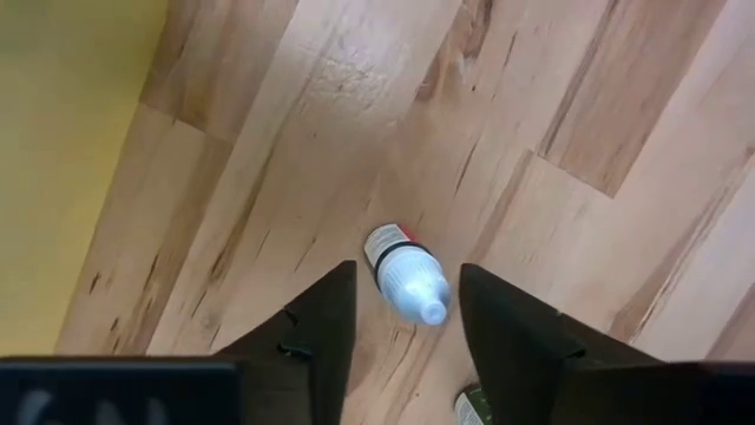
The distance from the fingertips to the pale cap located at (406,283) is 0.015 meters.
